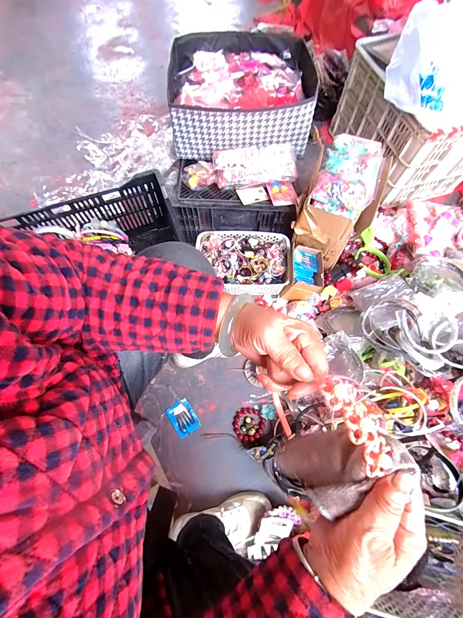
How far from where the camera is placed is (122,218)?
0.901 m

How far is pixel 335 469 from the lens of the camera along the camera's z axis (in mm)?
233

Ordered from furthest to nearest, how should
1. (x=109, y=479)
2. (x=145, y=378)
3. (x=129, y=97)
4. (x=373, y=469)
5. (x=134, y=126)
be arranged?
(x=129, y=97)
(x=134, y=126)
(x=145, y=378)
(x=109, y=479)
(x=373, y=469)

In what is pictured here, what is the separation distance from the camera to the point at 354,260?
880 mm

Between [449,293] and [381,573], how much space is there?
74.8 centimetres

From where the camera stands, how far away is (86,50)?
1492 mm

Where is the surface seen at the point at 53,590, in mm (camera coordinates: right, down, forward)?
(-105, 166, 156)

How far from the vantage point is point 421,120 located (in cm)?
76.4

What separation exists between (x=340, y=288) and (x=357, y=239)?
0.204 m

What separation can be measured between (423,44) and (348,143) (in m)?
0.248

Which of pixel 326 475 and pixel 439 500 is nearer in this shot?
pixel 326 475

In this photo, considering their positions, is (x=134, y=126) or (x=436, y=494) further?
(x=134, y=126)

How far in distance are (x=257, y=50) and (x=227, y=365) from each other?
0.970 metres

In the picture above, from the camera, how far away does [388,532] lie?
191 millimetres

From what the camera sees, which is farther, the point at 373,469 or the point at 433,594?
the point at 433,594

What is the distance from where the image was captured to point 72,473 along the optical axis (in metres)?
0.180

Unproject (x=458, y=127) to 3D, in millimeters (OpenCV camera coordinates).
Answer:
(659, -528, 773)

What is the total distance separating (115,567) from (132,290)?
0.233 m

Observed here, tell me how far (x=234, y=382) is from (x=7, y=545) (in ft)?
2.182

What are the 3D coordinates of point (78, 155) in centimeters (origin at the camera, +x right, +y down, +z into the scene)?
(-66.4, -66.8, 115.6)

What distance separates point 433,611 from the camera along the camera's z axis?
1.818 ft

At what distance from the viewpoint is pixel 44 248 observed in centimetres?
24.7

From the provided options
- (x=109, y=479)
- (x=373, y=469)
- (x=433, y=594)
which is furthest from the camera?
(x=433, y=594)
